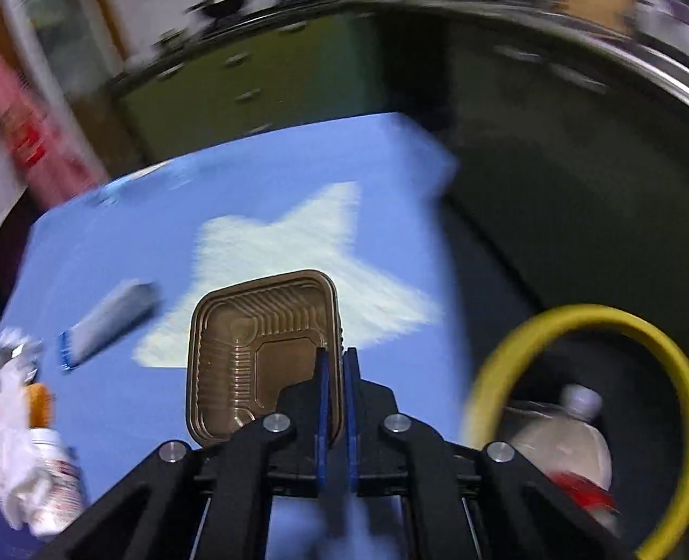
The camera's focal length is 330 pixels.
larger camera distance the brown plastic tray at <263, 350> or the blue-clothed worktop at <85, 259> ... the blue-clothed worktop
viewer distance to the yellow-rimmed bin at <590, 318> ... 21.1 cm
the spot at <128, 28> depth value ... 124.5 cm
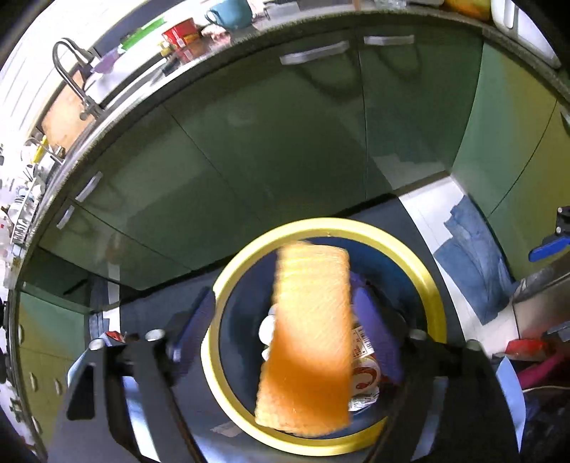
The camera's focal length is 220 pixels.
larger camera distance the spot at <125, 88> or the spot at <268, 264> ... the spot at <125, 88>
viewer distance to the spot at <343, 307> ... 12.3 cm
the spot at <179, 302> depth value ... 98.9 cm
